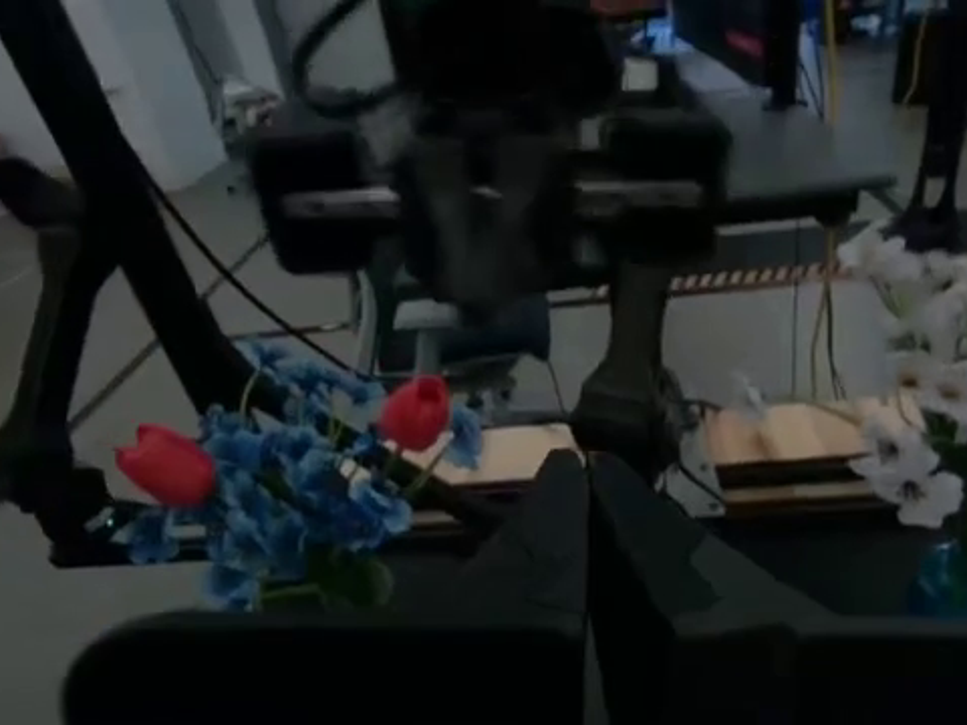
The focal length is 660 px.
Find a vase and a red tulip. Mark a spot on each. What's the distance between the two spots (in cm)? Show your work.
Vase: at (963, 587), depth ≈ 44.0 cm
Red tulip: at (166, 464), depth ≈ 30.8 cm
Gap across the image ≈ 48.1 cm
Depth gap = 44.0 - 30.8 = 13.2 cm
Total distance = sqrt(gap across the image^2 + depth gap^2) = sqrt(48.1^2 + 13.2^2) = 49.9 cm
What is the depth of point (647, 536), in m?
0.074
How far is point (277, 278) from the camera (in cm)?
346.7
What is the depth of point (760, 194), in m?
0.937
